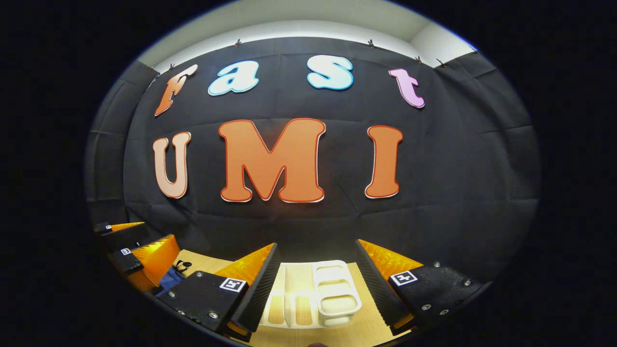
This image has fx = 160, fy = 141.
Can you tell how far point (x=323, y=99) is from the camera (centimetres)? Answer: 48.8 centimetres.
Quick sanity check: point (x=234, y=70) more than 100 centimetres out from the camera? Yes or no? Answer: No.
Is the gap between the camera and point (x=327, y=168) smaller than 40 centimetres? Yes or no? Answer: No.
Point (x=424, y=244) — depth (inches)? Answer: 21.2 inches.
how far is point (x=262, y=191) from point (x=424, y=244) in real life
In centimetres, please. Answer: 80.5 centimetres.
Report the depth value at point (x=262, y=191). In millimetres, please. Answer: 499 millimetres.
